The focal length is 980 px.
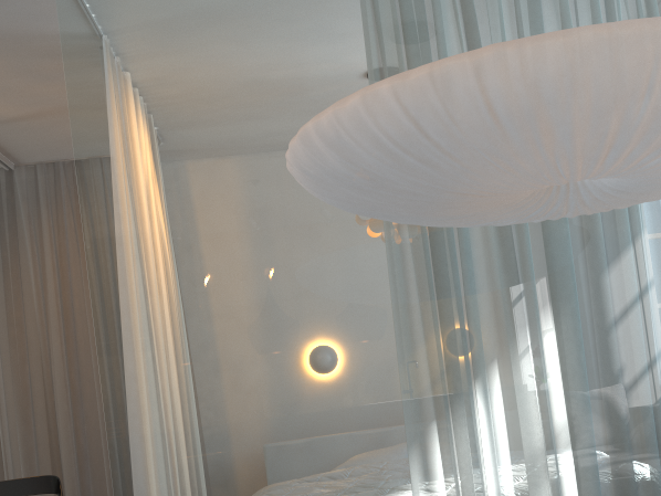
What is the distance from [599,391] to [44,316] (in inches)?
162

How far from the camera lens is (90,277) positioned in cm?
364

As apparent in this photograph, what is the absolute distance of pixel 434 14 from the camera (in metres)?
3.83

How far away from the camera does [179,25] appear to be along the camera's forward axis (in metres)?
3.80

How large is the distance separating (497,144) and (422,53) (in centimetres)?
182

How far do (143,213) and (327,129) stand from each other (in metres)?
1.63

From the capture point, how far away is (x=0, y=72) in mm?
5034

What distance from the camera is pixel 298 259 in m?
3.67

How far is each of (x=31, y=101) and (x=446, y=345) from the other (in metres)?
2.97

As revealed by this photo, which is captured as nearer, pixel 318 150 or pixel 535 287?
pixel 318 150

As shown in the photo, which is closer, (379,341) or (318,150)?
(318,150)

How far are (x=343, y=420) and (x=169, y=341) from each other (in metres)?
0.69

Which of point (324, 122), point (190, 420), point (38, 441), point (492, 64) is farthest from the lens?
point (38, 441)

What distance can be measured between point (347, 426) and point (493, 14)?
1683 mm

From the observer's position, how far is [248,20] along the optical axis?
381cm

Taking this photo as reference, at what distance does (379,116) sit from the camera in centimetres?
209

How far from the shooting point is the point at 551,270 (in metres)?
3.69

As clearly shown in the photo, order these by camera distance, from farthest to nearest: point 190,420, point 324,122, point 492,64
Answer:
point 190,420 → point 324,122 → point 492,64

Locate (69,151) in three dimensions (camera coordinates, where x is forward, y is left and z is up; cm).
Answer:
(654, 166, 60)

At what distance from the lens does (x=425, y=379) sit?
3616mm

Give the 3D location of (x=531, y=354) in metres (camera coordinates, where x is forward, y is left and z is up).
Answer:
(3.64, -0.76, -0.40)

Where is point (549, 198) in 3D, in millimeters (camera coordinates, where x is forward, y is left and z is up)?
(2669, -603, 138)

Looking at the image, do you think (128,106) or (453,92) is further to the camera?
(128,106)
